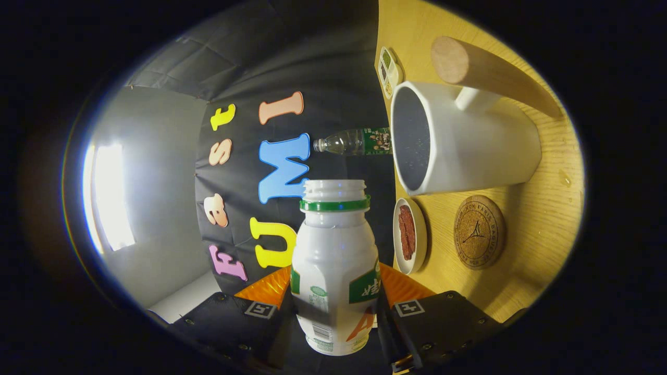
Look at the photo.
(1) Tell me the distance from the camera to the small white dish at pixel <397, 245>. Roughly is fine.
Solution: 0.37 m
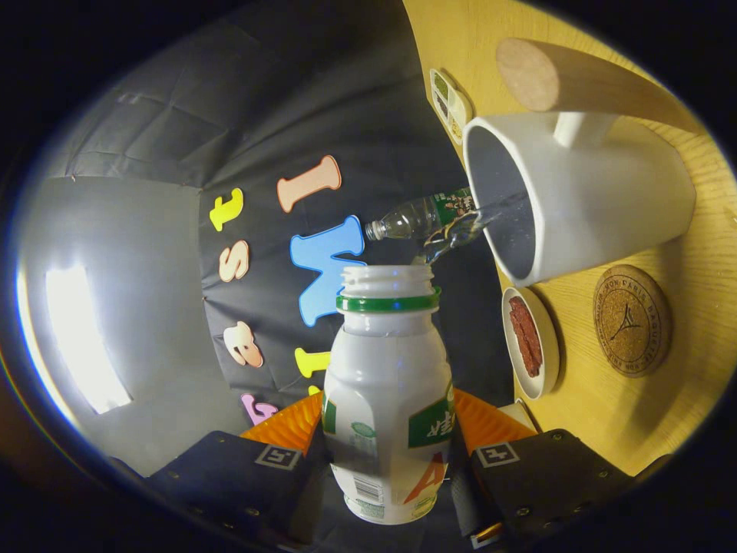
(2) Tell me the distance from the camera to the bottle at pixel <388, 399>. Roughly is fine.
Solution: 0.08 m
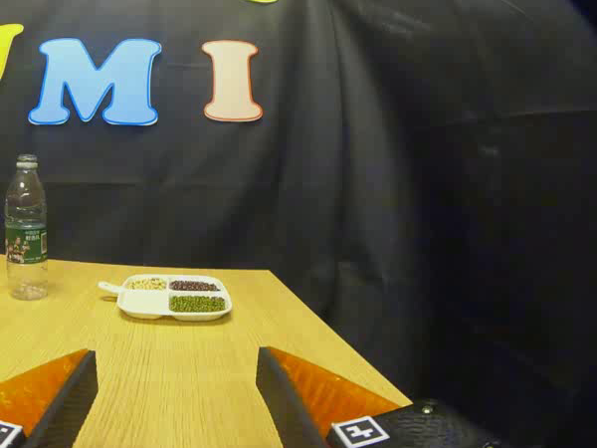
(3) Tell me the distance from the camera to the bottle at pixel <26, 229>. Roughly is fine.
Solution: 0.30 m
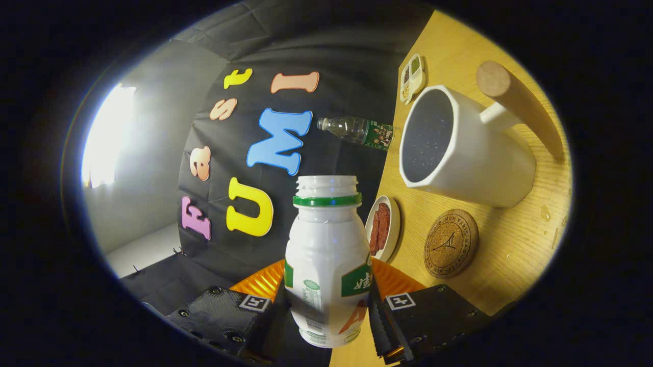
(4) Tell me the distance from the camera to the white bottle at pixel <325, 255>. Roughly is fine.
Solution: 0.08 m
